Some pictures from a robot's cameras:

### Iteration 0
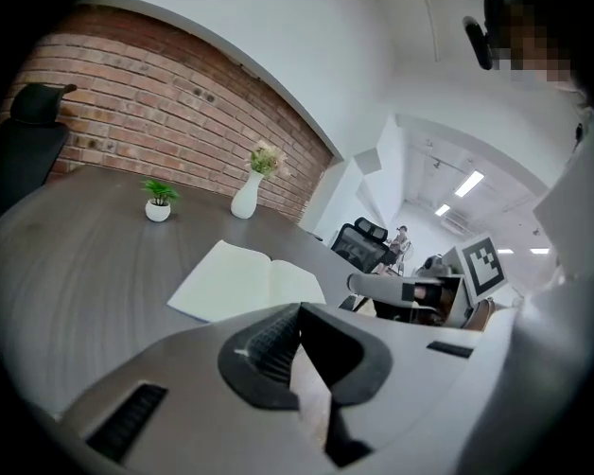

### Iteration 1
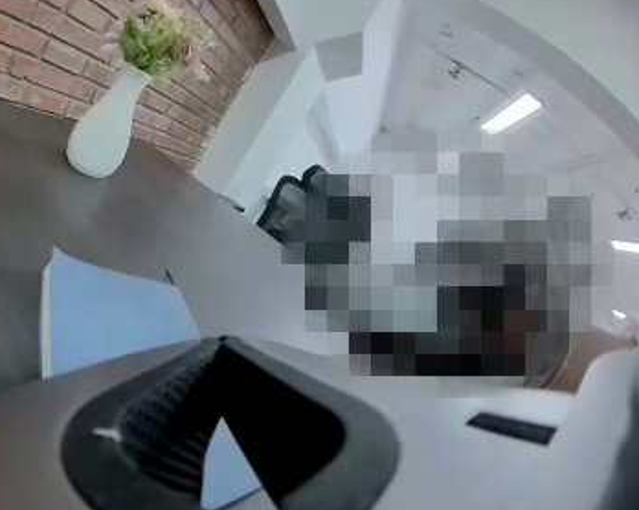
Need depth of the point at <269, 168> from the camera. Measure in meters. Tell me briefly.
Somewhere near 1.49 m.

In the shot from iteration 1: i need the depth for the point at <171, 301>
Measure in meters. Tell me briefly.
Its depth is about 0.26 m.

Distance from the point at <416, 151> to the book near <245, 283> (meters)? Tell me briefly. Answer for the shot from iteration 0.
Somewhere around 4.18 m.

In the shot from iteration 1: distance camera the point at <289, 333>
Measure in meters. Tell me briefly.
The depth is 0.41 m.

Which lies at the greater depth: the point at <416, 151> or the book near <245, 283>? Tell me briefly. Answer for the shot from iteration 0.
Probably the point at <416, 151>.

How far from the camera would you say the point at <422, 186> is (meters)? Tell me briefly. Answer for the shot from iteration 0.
I'd say 3.53 m.

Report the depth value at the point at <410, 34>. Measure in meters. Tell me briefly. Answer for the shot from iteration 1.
Its depth is about 2.90 m.

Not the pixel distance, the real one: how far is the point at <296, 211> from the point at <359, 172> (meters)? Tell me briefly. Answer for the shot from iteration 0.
About 0.82 m apart.

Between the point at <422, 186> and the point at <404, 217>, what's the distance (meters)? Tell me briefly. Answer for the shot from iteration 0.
I'd say 1.17 m.

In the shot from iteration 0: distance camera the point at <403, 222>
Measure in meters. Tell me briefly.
Maybe 4.16 m.

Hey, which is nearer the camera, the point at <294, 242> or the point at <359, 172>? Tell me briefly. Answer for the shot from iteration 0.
Closer: the point at <294, 242>

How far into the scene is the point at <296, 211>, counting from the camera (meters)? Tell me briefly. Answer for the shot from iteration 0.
The camera is 1.34 m from the point at <296, 211>.

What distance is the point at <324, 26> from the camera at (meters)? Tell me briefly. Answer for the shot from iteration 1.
Roughly 1.01 m.

